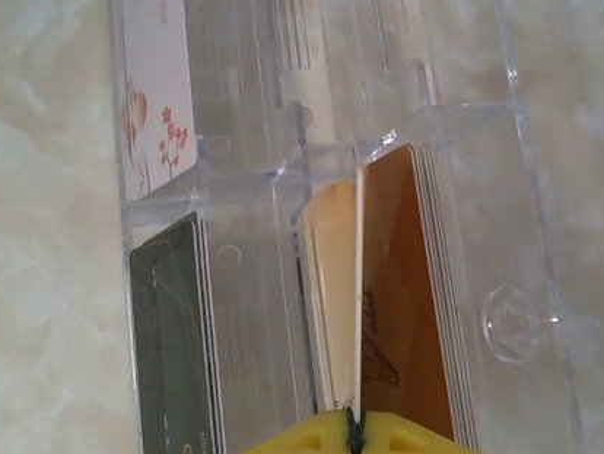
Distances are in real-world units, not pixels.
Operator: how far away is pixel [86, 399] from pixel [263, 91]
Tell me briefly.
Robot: Straight line: 12.5 centimetres.
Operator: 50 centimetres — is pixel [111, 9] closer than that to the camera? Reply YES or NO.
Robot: YES
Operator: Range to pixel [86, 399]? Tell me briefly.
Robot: 19.5 centimetres.
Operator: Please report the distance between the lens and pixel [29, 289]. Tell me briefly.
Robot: Around 19.9 centimetres.
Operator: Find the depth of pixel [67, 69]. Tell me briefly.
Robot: It's roughly 21.5 centimetres from the lens.
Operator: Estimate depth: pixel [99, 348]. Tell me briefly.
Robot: Somewhere near 19.8 centimetres.
